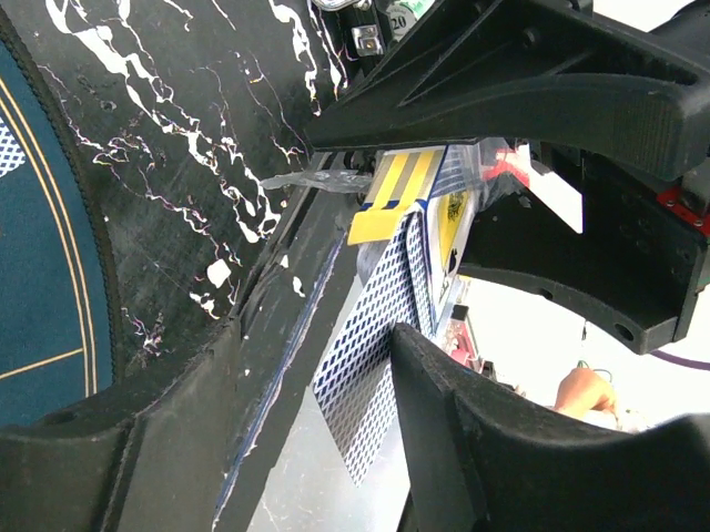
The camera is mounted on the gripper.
Q1. What distance is the spot at (x=216, y=96) from the camera at? Tell me briefly.
A1. Approximately 12 inches.

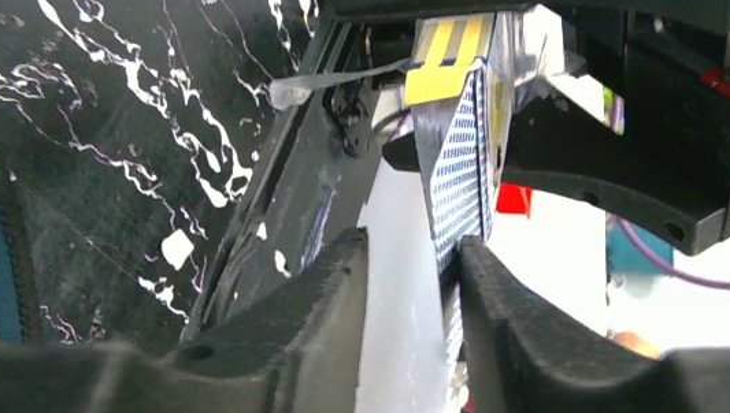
Q2. What distance is the spot at (x=200, y=105) from the camera at? Tell me briefly.
A2. Approximately 13 inches.

